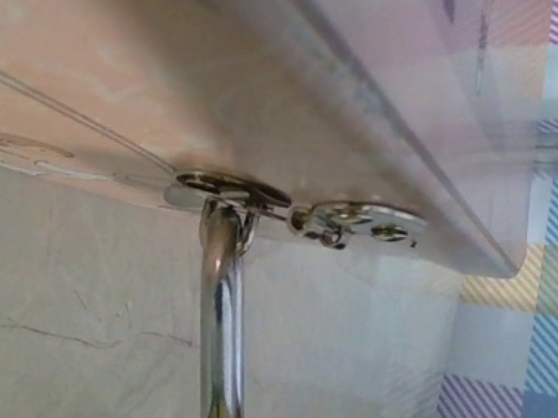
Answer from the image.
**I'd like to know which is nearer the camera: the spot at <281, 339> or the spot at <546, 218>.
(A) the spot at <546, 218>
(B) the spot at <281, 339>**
B

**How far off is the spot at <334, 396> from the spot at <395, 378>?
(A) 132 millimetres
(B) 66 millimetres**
A

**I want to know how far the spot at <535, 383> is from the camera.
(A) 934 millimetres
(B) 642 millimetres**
B

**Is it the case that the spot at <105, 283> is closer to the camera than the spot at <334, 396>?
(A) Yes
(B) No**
A

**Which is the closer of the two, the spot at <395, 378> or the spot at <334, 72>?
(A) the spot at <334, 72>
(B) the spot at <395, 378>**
A

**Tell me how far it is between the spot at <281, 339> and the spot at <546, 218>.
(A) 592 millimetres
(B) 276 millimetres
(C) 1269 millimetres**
A

